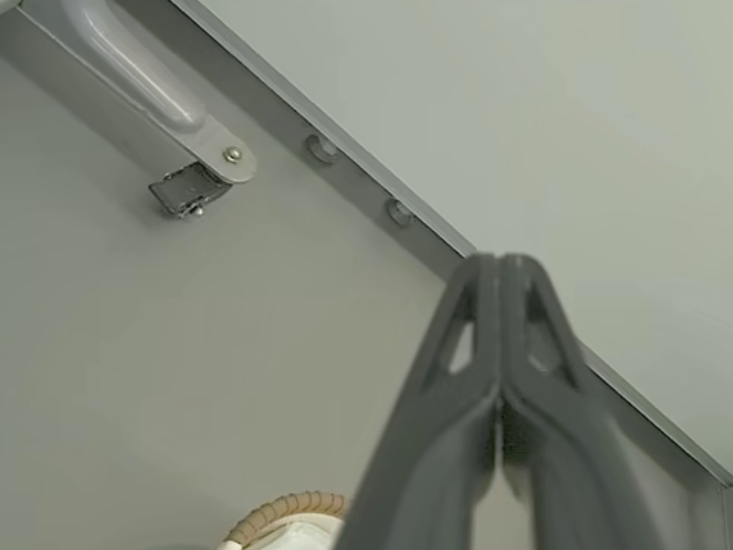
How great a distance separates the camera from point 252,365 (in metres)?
0.644

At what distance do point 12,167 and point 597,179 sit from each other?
490 mm

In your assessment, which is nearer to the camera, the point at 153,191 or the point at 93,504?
the point at 93,504

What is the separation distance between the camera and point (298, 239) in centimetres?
74.2

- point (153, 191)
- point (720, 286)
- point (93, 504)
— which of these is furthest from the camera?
point (720, 286)

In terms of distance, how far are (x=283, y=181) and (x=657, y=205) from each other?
37.0cm

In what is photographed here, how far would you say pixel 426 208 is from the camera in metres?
0.760

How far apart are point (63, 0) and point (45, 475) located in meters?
0.330

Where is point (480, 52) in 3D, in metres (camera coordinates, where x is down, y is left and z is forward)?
(-0.194, -0.100, 0.630)

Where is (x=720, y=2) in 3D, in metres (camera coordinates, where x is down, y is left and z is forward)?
(-0.215, -0.277, 0.540)

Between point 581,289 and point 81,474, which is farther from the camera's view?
point 581,289

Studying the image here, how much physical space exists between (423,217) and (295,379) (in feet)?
0.718

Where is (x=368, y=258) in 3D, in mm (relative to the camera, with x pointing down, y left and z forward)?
(-18, -5, 790)

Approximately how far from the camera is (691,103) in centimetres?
60.0

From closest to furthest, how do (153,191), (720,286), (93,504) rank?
(93,504), (153,191), (720,286)

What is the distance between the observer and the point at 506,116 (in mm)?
663

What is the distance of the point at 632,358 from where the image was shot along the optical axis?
0.815 metres

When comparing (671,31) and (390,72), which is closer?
(671,31)

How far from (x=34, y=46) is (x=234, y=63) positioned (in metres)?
0.198

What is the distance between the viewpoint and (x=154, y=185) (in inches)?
24.00

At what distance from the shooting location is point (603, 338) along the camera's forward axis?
807 millimetres

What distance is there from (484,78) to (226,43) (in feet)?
0.799

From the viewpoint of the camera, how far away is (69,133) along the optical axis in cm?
64.1
